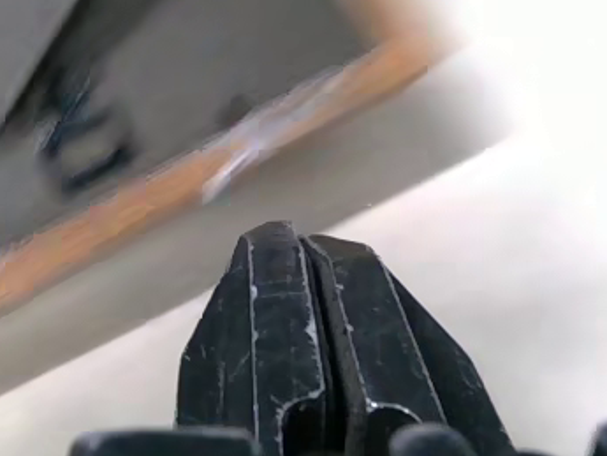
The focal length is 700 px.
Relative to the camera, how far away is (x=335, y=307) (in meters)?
0.075

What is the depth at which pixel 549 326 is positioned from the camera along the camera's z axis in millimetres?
180

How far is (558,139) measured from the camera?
0.678ft

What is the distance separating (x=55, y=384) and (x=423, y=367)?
11.9 cm

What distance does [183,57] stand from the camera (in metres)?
0.169

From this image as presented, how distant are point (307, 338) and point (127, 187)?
0.106m

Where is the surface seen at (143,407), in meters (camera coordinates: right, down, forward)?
(-0.038, 0.042, 0.161)

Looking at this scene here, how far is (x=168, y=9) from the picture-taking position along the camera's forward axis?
0.171m

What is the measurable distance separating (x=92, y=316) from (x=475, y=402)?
4.81 inches

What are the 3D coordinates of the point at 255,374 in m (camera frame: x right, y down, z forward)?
(-0.005, 0.014, 0.065)

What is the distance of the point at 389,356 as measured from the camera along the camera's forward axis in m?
0.070

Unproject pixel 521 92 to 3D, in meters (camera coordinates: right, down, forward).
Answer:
(0.064, -0.040, 0.210)

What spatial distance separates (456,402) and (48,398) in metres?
0.123

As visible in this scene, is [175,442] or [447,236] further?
[447,236]

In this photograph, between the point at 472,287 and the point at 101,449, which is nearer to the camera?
the point at 101,449

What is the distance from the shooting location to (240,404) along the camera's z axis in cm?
6.3

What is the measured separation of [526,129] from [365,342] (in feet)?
0.503

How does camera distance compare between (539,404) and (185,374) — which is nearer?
(185,374)

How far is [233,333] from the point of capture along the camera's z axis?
0.070 meters

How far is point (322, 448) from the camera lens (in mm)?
66

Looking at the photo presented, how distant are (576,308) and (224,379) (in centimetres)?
14.0
